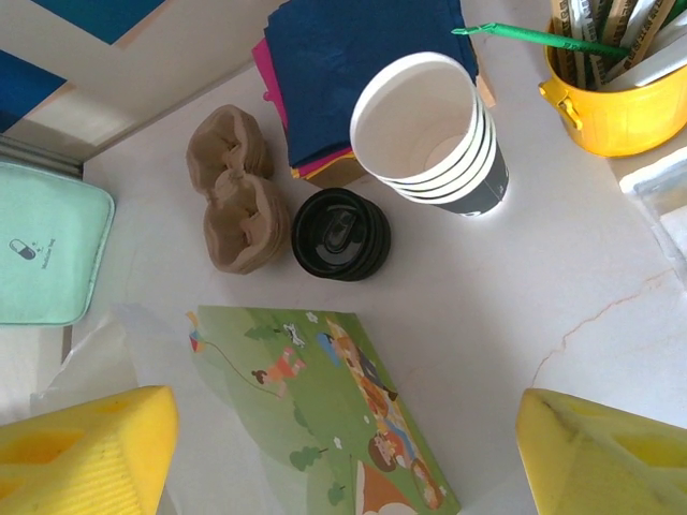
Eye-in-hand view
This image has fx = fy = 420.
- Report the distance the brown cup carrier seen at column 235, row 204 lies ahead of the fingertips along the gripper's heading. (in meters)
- That'd be 0.414m.
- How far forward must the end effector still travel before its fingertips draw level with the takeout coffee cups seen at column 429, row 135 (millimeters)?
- Looks like 298mm.
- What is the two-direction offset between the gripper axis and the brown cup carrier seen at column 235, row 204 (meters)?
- Move the gripper 0.133m left and 0.100m down.
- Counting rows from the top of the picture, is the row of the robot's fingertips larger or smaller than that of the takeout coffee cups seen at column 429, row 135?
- The row number is larger for the robot's fingertips.
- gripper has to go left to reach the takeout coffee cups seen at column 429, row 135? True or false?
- false
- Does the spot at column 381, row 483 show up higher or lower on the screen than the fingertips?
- In the photo, the spot at column 381, row 483 appears lower than the fingertips.
